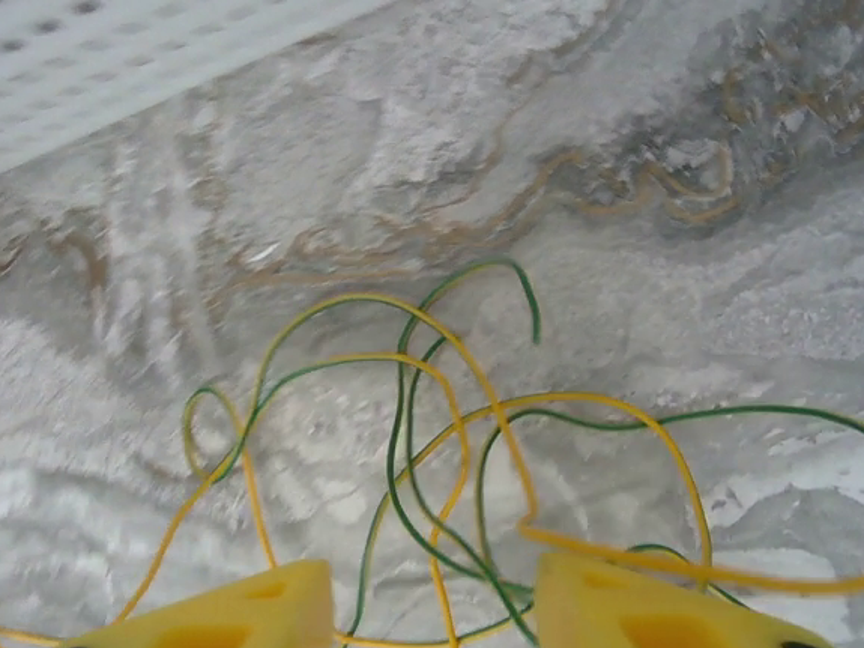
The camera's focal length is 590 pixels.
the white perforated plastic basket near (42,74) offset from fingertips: left by 9.4 cm, up by 7.5 cm and forward by 8.8 cm
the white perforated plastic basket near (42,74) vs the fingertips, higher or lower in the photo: higher
